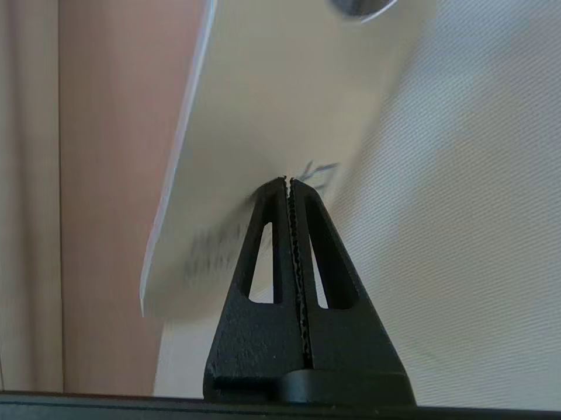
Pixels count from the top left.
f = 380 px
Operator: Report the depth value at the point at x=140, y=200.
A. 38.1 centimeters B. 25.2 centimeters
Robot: A.
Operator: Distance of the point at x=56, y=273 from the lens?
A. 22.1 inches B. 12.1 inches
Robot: A.
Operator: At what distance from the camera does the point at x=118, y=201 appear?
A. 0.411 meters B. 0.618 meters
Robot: A.
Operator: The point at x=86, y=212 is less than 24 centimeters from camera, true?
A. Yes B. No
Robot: B.
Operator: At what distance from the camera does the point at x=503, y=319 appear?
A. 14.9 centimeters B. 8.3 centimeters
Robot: A.
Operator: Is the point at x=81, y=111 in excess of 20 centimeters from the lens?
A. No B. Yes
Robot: B.
